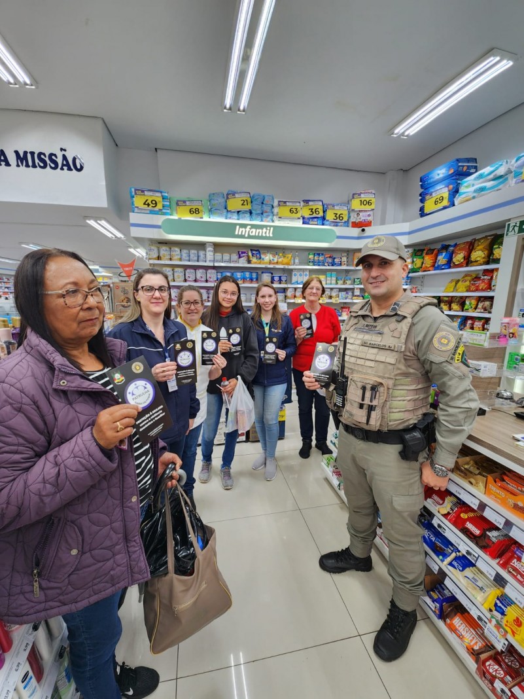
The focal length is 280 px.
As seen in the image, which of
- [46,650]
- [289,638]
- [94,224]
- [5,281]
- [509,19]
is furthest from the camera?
[5,281]

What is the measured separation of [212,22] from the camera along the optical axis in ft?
8.59

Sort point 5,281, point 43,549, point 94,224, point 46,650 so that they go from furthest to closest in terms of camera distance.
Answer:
point 5,281
point 94,224
point 46,650
point 43,549

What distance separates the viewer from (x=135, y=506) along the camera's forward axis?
2.95 ft

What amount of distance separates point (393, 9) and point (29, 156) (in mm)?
4859

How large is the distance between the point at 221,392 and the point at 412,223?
4.42 metres

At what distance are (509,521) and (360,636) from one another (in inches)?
39.8

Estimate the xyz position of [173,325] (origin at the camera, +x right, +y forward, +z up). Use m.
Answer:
(-0.57, 1.77, 0.15)

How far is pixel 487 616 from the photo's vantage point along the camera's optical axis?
1.24 metres

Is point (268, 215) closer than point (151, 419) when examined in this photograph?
No

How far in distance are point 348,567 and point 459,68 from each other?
198 inches

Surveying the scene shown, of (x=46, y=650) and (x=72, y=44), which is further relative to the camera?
(x=72, y=44)

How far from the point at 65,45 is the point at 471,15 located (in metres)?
3.92

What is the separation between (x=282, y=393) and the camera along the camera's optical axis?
2.67 meters

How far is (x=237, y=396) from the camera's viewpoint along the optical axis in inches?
94.9

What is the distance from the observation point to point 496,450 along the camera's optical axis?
1186mm

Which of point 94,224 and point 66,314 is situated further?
point 94,224

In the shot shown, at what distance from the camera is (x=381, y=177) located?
5711mm

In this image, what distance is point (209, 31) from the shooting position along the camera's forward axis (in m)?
2.70

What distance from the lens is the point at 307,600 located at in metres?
1.65

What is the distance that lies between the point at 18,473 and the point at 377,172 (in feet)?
23.0

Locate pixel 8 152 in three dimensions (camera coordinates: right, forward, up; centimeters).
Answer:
(-366, 401, 284)

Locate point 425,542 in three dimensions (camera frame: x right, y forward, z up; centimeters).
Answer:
(92, 157, -109)
